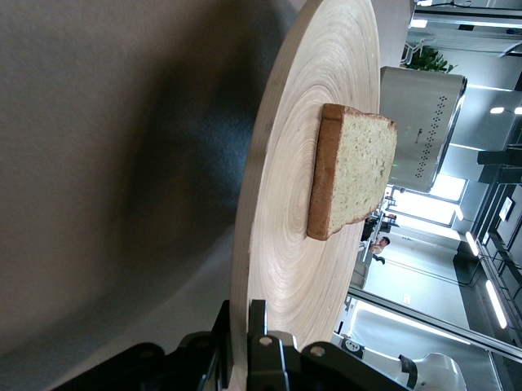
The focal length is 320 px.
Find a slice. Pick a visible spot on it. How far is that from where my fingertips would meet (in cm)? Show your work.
Where the fingertips would meet: pixel (243, 318), depth: about 16.4 cm
Slice: pixel (351, 170), depth: about 26.9 cm
Forward = object depth - fingertip depth = 26.9 - 16.4 = 10.5 cm
Right of the fingertips: about 8.5 cm
Down from the fingertips: about -8.6 cm
Total distance = sqrt(forward^2 + right^2 + down^2) = sqrt(10.5^2 + 8.5^2 + (-8.6)^2) = 16.0 cm
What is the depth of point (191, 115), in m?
0.156
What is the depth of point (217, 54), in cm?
16.3
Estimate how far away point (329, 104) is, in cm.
23.6
